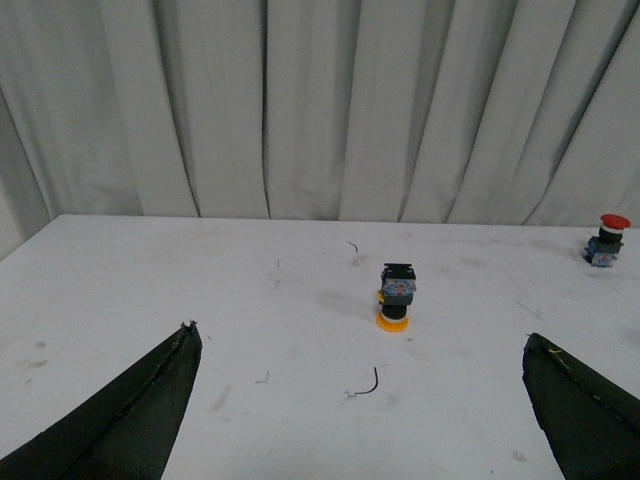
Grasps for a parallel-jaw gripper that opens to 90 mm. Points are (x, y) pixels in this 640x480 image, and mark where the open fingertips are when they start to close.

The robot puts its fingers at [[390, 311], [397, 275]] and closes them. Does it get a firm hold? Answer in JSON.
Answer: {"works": true}

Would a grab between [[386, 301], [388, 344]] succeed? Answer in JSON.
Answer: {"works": false, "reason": "finger_hits_object"}

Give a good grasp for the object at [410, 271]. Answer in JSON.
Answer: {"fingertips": [[369, 293], [421, 294]]}

